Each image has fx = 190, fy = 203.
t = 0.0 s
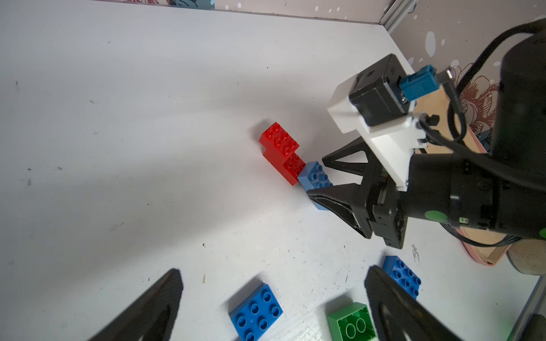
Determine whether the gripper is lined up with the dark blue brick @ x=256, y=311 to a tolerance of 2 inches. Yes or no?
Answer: No
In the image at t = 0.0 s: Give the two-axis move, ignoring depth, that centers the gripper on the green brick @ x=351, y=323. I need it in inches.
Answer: Right by 3.8 inches / down by 6.8 inches
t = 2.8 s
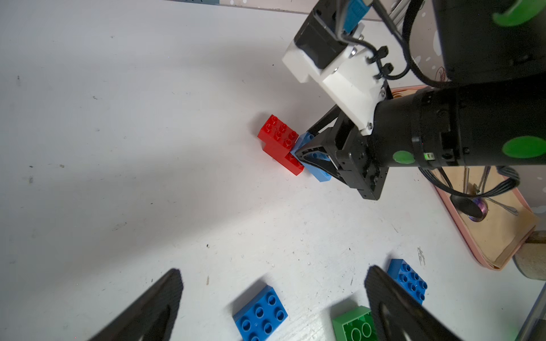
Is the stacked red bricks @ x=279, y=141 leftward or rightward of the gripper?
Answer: Right
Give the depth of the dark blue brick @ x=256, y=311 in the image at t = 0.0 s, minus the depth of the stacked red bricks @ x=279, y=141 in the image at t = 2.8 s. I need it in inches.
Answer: -2.4 inches
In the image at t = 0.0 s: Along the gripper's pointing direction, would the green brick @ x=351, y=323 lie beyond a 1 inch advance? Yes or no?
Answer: Yes
